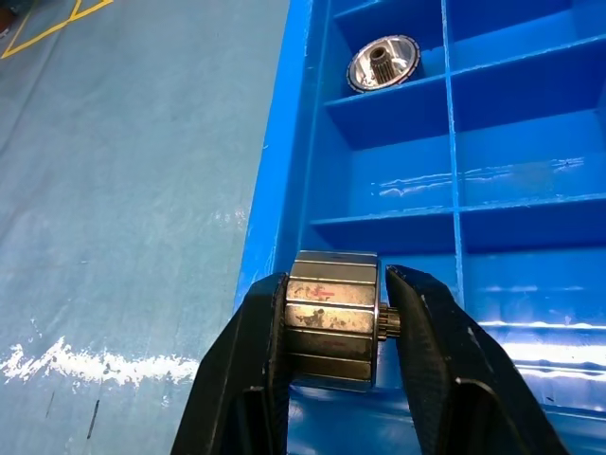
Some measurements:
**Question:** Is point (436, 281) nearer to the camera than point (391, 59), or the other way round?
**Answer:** Point (436, 281).

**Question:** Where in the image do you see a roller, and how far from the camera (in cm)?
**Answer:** (332, 327), 8.6cm

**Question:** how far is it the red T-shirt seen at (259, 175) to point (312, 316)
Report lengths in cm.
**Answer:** Not in the image.

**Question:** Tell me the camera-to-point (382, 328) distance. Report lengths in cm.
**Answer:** 8.9cm.

